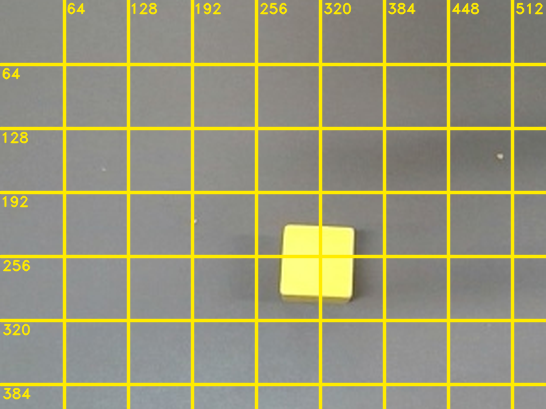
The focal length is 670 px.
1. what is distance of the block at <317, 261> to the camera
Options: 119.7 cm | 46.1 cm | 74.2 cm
46.1 cm
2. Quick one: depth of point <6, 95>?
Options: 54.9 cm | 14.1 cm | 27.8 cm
54.9 cm
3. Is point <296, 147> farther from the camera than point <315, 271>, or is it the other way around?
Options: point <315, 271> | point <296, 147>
point <296, 147>
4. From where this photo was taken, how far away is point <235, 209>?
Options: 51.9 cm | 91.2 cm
51.9 cm
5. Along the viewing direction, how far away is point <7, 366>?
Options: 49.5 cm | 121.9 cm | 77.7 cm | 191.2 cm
49.5 cm
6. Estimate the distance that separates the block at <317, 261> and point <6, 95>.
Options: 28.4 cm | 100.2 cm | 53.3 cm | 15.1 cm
28.4 cm
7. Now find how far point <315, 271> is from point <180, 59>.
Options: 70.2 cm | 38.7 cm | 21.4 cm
21.4 cm
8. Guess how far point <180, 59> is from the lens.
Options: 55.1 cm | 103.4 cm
55.1 cm
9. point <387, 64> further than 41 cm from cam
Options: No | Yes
Yes
